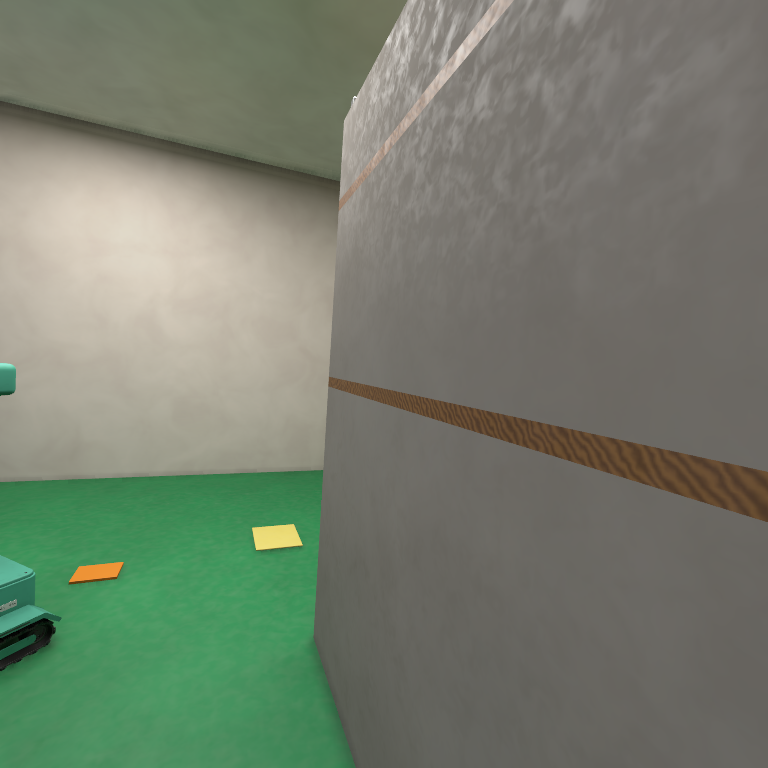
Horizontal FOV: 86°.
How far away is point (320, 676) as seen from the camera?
1.350m

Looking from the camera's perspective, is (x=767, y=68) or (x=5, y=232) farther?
(x=5, y=232)

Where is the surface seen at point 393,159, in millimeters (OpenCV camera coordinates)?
(23, -547, 991)

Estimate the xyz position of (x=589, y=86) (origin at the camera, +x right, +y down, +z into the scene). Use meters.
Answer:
(0.230, -0.333, 0.455)

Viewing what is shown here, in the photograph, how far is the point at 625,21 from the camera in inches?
16.40

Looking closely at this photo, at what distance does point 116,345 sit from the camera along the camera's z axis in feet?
10.471

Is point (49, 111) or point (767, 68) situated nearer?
point (767, 68)

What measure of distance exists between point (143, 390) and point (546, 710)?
3539mm

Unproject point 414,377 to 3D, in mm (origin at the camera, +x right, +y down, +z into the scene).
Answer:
(62, -13, 833)

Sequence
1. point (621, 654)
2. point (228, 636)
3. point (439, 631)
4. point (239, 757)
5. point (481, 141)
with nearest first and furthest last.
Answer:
point (621, 654)
point (481, 141)
point (439, 631)
point (239, 757)
point (228, 636)

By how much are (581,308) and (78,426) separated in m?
3.742

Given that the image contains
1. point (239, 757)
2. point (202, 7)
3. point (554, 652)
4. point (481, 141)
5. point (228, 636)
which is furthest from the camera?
point (202, 7)

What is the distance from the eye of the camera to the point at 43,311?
9.863 ft

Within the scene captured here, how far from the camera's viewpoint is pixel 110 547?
83.50 inches

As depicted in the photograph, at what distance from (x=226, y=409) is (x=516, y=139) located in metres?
3.386

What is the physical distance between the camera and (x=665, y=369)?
36.4 centimetres

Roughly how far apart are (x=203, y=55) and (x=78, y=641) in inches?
113.05

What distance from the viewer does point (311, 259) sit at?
3.706m

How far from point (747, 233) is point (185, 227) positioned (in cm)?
373.3

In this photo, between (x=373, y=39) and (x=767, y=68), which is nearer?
(x=767, y=68)

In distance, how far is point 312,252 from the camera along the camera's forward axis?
3704 mm

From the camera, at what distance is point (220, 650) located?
56.61 inches

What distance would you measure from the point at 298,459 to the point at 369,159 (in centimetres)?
304.8
